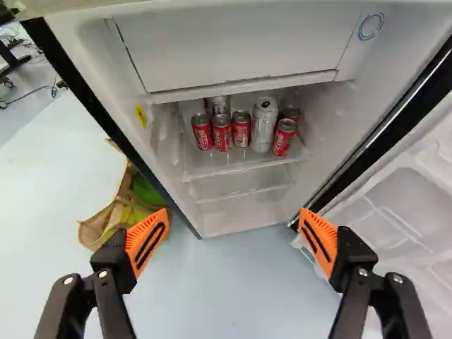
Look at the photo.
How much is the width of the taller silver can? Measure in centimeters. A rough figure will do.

About 6 cm.

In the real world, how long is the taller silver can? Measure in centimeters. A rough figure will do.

About 16 cm.

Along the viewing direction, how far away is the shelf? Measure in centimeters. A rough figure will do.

About 49 cm.

